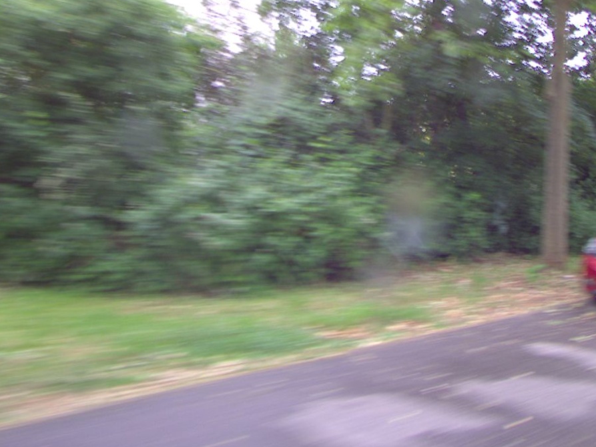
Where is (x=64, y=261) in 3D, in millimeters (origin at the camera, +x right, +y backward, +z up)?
(-3181, -9213, -485)

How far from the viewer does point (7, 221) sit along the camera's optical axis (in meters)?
9.45

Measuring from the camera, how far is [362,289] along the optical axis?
32.5 ft

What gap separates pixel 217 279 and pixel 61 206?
2.48 metres

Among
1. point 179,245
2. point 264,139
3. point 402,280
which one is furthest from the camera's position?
point 264,139

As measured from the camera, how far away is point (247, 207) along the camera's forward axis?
386 inches

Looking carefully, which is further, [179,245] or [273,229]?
[273,229]

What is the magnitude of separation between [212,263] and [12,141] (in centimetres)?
363

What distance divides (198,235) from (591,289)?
505cm

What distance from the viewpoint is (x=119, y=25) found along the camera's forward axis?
1034 cm

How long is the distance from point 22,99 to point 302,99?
19.0 ft

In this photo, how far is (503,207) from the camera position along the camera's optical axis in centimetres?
1528

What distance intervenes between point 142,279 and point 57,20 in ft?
13.5

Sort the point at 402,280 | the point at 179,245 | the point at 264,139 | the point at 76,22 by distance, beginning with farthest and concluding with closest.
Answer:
the point at 264,139 → the point at 402,280 → the point at 76,22 → the point at 179,245

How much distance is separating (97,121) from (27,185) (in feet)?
4.79

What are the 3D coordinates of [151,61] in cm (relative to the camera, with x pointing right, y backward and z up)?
(-240, -1076, 254)

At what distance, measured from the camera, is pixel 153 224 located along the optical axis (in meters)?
9.76

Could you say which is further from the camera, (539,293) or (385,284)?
(385,284)

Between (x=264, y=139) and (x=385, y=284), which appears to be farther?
(x=264, y=139)

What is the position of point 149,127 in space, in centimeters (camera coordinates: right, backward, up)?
(-249, -1112, 155)

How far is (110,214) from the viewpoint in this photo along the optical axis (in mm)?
9695

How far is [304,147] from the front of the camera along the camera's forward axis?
1333 centimetres

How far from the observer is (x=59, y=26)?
386 inches
